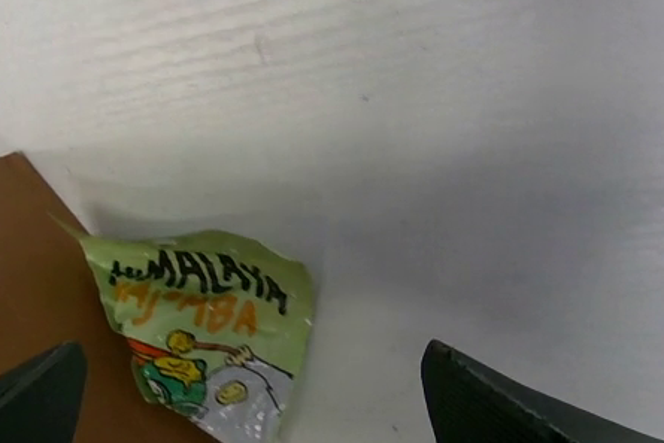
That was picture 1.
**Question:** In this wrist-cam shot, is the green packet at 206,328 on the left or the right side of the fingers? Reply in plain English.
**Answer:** Left, I think.

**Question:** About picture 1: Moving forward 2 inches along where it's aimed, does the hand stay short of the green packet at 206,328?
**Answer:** No

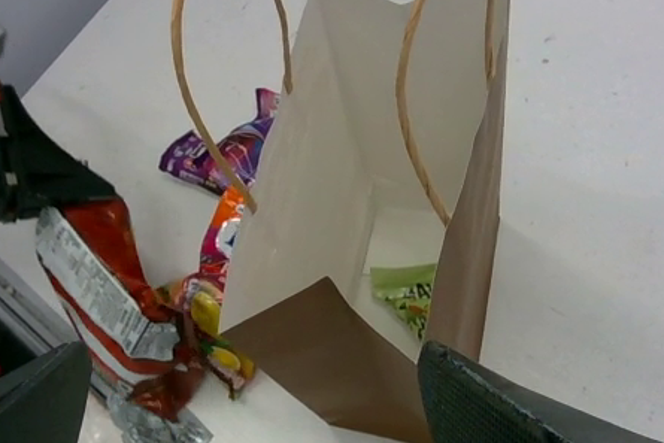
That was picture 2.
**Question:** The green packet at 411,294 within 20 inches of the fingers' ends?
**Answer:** Yes

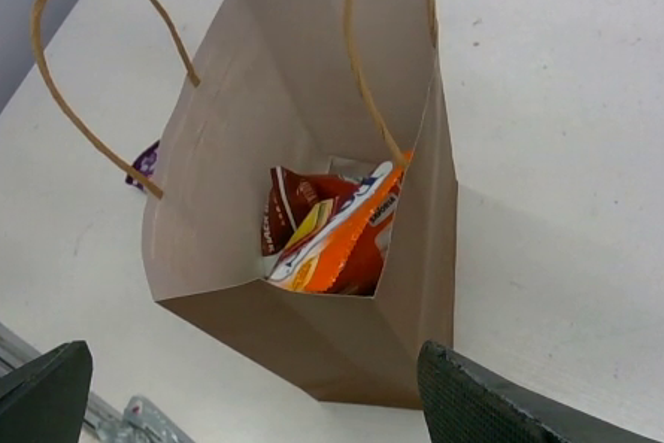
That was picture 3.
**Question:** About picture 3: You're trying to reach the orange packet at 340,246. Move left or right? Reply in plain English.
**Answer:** Right, I think.

